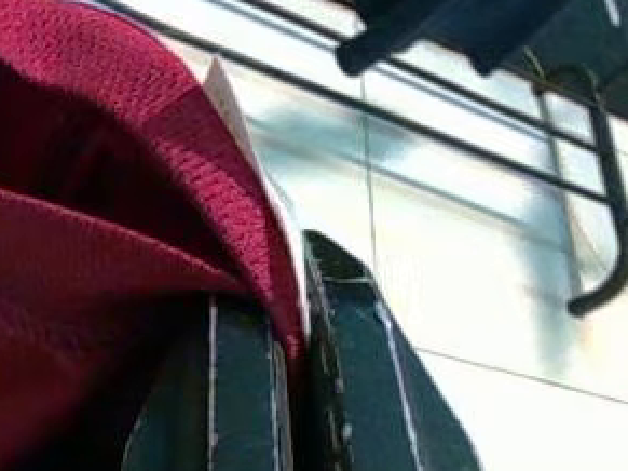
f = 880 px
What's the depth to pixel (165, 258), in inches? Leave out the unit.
3.2
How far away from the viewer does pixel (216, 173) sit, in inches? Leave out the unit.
3.5
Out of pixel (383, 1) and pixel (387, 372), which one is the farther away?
pixel (383, 1)
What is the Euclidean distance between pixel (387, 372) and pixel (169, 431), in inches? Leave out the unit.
0.8
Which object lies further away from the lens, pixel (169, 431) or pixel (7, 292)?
pixel (7, 292)
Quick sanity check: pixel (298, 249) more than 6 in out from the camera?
no
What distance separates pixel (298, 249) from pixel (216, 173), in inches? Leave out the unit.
0.4
